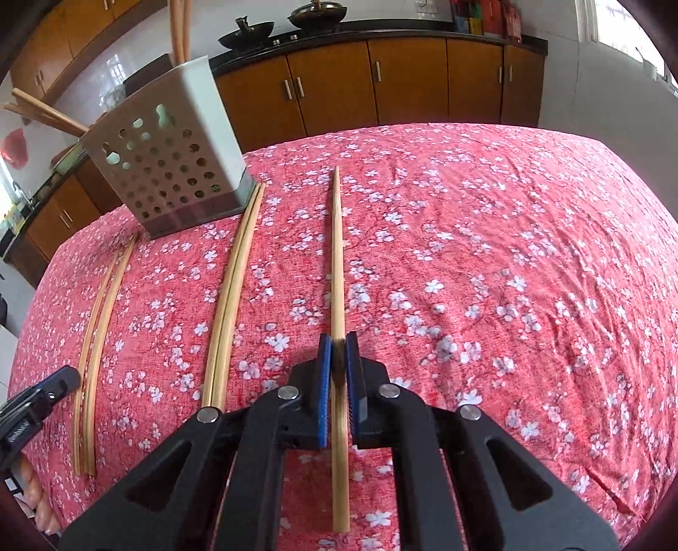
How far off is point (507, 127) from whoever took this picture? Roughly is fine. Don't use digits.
twenty-eight centimetres
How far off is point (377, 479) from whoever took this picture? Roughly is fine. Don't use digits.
nine centimetres
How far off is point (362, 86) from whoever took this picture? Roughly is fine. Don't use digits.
one hundred five centimetres
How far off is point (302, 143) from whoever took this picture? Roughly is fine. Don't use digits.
thirty centimetres
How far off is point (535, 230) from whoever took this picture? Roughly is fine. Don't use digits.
sixteen centimetres
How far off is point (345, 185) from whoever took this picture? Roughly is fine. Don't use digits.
twenty-two centimetres
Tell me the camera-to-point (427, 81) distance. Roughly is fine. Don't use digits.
one hundred three centimetres
